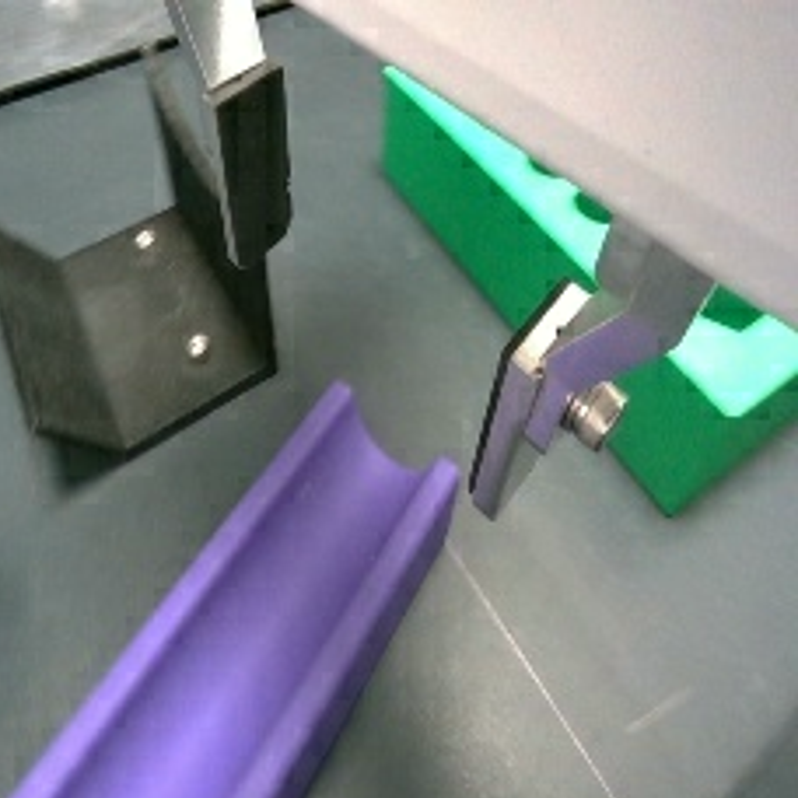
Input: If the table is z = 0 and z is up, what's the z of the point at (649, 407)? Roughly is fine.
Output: 0.03 metres
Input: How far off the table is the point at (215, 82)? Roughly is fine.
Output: 0.13 metres
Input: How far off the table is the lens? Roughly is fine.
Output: 0.20 metres
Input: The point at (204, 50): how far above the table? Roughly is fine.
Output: 0.13 metres
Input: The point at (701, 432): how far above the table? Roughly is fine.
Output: 0.04 metres
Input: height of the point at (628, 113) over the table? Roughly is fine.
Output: 0.16 metres
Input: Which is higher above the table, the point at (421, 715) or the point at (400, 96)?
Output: the point at (400, 96)
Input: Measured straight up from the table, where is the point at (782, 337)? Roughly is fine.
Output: 0.05 metres
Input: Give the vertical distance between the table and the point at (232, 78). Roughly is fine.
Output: 0.13 metres
